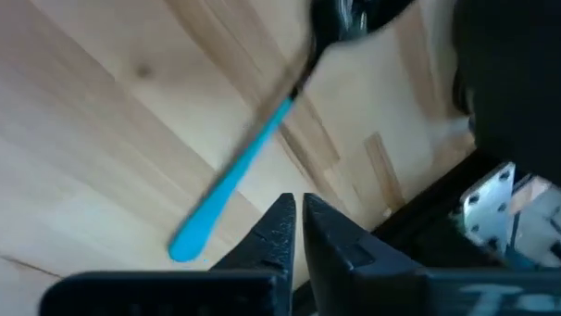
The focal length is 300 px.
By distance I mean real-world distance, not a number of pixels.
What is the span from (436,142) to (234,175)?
0.514 feet

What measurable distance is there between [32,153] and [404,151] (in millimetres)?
218

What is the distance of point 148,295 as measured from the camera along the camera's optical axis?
0.111 feet

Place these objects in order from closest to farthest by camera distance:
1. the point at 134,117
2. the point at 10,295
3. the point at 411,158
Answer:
1. the point at 134,117
2. the point at 10,295
3. the point at 411,158

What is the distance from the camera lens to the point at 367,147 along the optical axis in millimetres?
203

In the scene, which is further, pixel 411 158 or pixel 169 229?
pixel 411 158

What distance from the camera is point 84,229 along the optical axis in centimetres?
15.4

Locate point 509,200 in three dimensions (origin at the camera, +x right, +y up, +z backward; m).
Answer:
(0.207, -0.038, -0.272)

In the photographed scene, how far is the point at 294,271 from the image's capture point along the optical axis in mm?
241

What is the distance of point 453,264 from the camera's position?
21.2 centimetres

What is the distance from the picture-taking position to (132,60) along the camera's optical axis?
0.397ft

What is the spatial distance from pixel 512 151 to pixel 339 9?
5.61 inches

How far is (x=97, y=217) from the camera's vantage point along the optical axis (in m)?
0.153

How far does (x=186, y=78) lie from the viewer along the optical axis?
0.133 meters

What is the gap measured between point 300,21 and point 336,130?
69 mm

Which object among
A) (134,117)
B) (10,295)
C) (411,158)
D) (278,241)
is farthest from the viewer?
(411,158)

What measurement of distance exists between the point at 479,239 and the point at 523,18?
148mm

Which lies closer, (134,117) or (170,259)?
(134,117)

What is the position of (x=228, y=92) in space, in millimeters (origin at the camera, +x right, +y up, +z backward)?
(-25, 32, -144)

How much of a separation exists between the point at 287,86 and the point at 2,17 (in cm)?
11.3

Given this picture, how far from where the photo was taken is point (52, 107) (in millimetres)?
118

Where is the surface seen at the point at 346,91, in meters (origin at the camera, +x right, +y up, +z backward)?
(0.038, 0.038, -0.172)

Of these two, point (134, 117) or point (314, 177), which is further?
point (314, 177)
